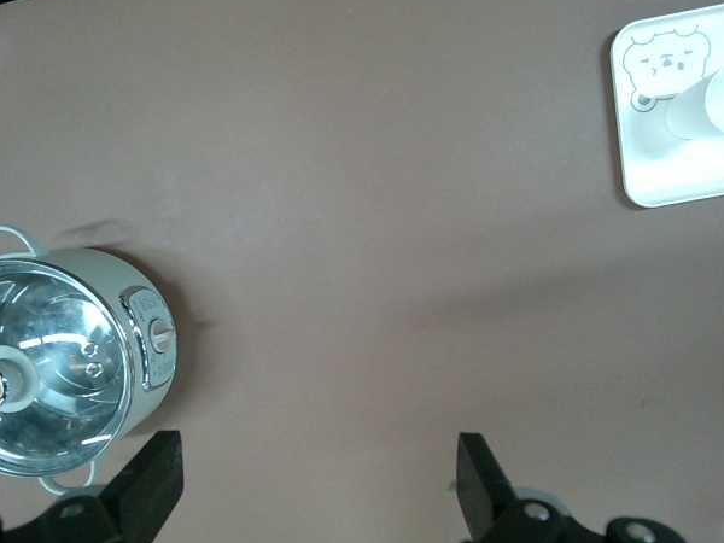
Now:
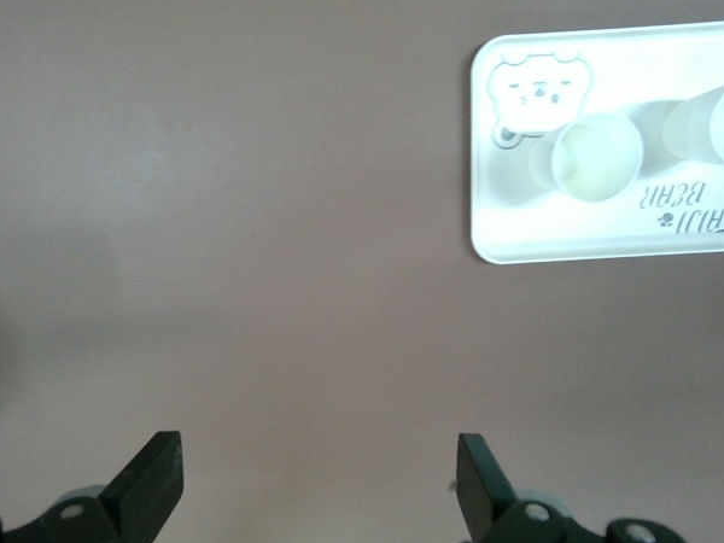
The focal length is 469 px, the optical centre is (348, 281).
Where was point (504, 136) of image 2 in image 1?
[642, 102]
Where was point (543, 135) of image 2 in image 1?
[675, 96]
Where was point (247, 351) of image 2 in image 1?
[439, 311]
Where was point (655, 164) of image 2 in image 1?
out of view
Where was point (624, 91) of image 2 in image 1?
out of view
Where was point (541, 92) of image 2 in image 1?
[668, 62]
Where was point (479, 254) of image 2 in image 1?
[633, 201]
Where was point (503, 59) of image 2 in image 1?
[634, 41]
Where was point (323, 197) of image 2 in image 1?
[496, 170]
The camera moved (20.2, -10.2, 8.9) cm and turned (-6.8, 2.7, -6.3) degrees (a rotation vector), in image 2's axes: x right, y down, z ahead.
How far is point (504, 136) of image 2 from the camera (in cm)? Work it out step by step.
Match in image 1: (642, 102)
Lens distortion: small
Corrected for the turn = (642, 102) rotated by (6.8, -2.7, 6.3) degrees = (647, 75)
Disparity in x = 647 - 504 = 143 px
Pixels from centre = 647 - 348 = 299 px
Depth = (focal length × move right - pixels from centre × move ahead) / disparity = (469 × 20.2 - 299 × 8.9) / 143 = (9473.8 - 2661.1) / 143 = 6812.7 / 143 = 47.6 cm
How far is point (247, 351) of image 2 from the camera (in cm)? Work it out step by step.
Match in image 1: (439, 311)
Lens distortion: small
Corrected for the turn = (439, 311) rotated by (6.8, -2.7, 6.3) degrees = (415, 264)
Disparity in x = 415 - 247 = 168 px
Pixels from centre = 415 - 348 = 67 px
Depth = (focal length × move right - pixels from centre × move ahead) / disparity = (469 × 20.2 - 67 × 8.9) / 168 = (9473.8 - 596.3) / 168 = 8877.5 / 168 = 52.8 cm
